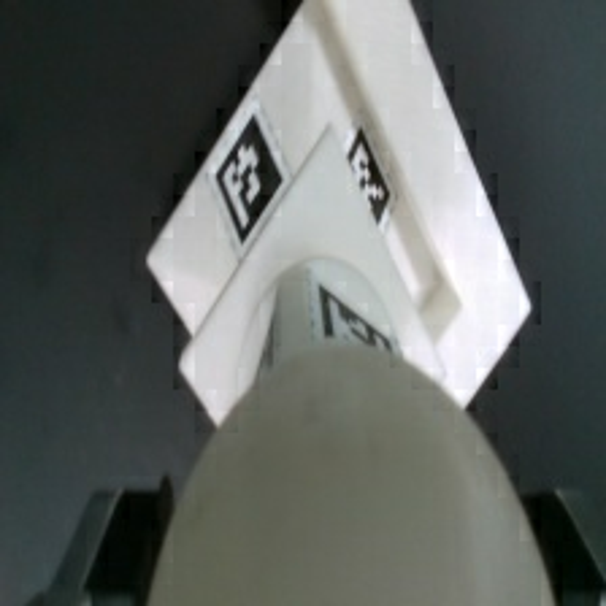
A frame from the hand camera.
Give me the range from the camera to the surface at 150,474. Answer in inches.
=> 8 in
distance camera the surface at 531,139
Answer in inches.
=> 7 in
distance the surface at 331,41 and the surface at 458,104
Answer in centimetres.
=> 6 cm
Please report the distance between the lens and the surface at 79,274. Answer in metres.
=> 0.18 m
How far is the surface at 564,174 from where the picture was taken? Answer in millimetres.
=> 189 mm
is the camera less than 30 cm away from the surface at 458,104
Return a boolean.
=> true
